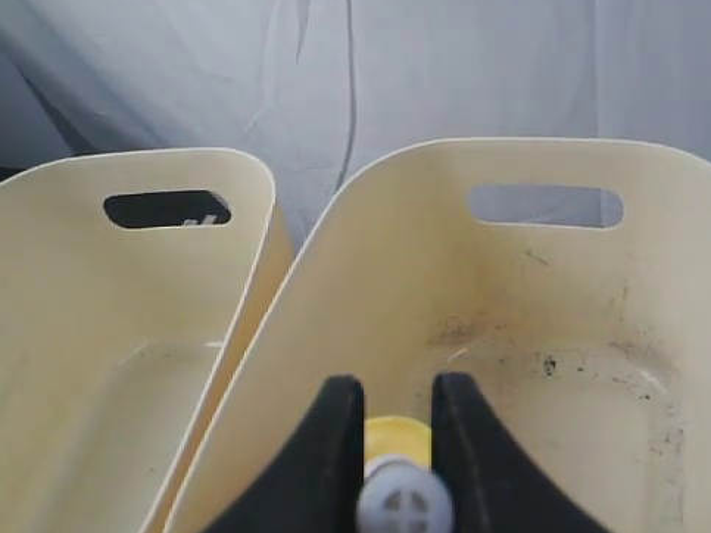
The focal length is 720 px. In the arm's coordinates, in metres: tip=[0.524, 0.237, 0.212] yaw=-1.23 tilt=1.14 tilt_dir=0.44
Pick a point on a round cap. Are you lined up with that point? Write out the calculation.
Round cap: pixel (405, 511)
Going straight down, the gripper lands: below the image
Offset right in the image ≈ 0.006 m
Offset up in the image ≈ -0.023 m (measured in the arm's xy plane; from this camera angle, the point appears above the landing spot)
Image right, in the arm's axes = (cos(yaw), sin(yaw)) = (cos(-1.23), sin(-1.23)) = (0.334, -0.942)
Image up, in the arm's axes = (-sin(yaw), cos(yaw)) = (0.942, 0.334)
Move = offset right × image right + offset up × image up = 0.006 × (0.334, -0.942) + (-0.023) × (0.942, 0.334) = (-0.020, -0.013) m
Target = tip + move = (0.524, 0.237) + (-0.020, -0.013) = (0.504, 0.224) m
Distance to move = √((-0.020)² + (-0.013)²) = 0.024 m
Lined up (within 0.02 m)? 0.024 ≥ 0.02, so no
